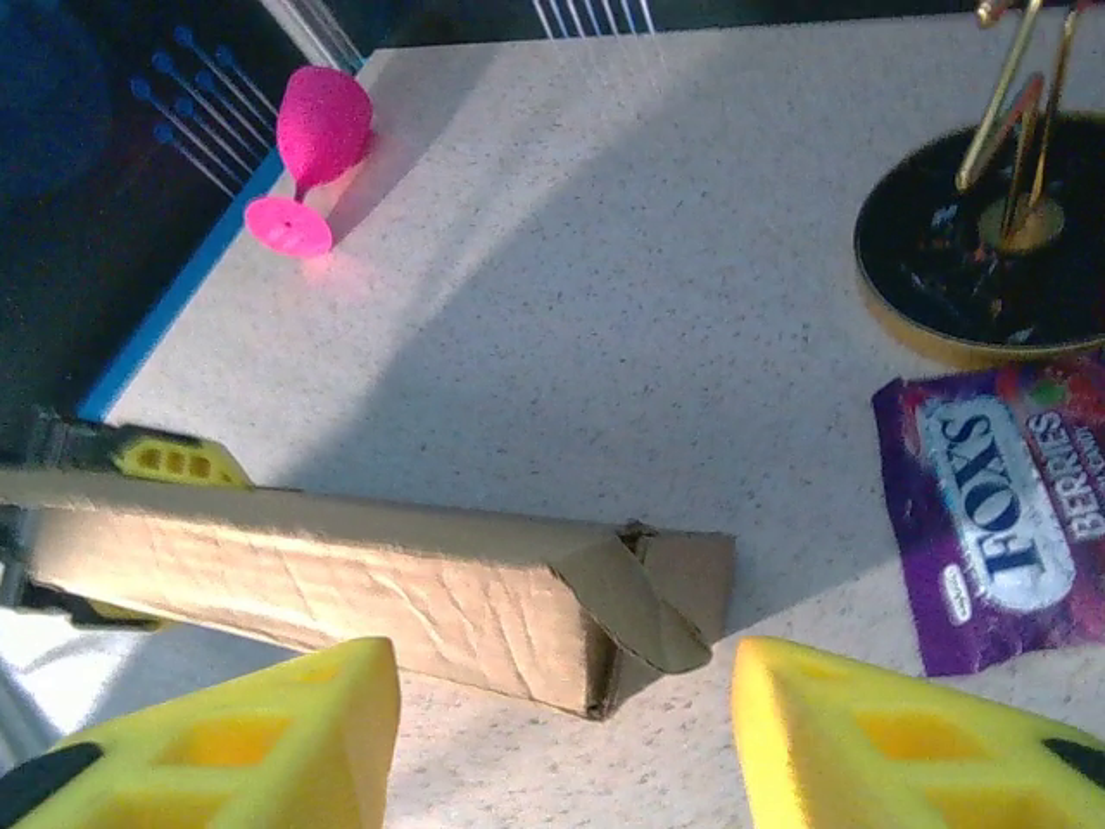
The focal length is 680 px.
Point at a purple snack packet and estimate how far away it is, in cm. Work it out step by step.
Location: (991, 453)
Endpoints: (987, 372), (1023, 651)
Size in pixels = sqrt((1023 - 987)**2 + (651 - 372)**2) = 281 px
Real size ~ 12.2 cm
Distance = focal length * real size / size in pixels = 680 * 12.2 / 281 = 29.5 cm
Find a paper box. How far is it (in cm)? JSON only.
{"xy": [561, 613], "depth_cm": 17.7}
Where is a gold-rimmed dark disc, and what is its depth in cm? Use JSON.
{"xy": [964, 301], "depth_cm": 33.0}
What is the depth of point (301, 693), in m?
0.074
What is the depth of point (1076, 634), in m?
0.255
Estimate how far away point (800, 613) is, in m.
0.316
